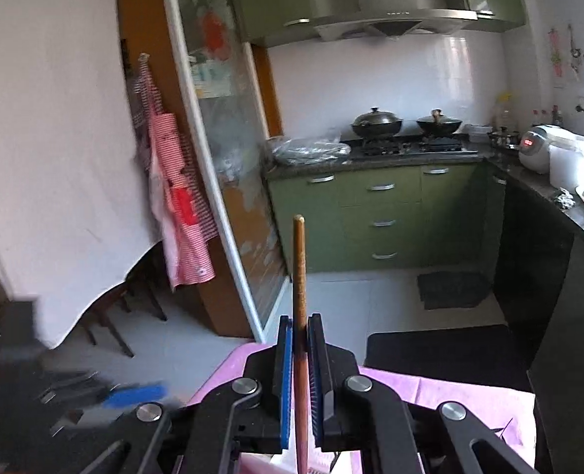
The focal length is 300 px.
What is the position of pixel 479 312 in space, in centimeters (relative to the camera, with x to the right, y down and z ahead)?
(105.1, 40.7, 142.9)

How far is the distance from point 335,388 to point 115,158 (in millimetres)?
1299

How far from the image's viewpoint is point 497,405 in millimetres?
351

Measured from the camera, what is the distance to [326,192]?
5.670 feet

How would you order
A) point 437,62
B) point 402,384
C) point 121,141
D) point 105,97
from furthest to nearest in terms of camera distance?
point 437,62 → point 121,141 → point 105,97 → point 402,384

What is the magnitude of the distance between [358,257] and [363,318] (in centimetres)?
41.1

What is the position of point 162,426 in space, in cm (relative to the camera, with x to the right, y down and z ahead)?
(-3.1, 4.4, 5.6)

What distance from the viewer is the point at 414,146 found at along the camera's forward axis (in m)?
1.656

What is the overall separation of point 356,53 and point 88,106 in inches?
66.03

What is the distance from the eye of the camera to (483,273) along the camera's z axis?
1609 millimetres

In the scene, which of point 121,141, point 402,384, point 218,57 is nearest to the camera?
point 402,384

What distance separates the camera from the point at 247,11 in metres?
1.461

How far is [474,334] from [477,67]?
5.791 feet

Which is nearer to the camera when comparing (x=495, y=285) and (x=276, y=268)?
(x=495, y=285)

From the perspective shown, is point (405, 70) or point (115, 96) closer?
point (115, 96)

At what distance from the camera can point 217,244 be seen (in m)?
1.334

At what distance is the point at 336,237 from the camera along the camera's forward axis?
1857 mm

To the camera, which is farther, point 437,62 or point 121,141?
point 437,62

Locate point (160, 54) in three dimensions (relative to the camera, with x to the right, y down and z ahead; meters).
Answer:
(-0.561, -0.789, 1.041)

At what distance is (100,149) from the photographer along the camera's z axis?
989mm

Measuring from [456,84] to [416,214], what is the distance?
1.037 m

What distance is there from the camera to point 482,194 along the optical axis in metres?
1.479

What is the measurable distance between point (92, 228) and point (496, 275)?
1.911m
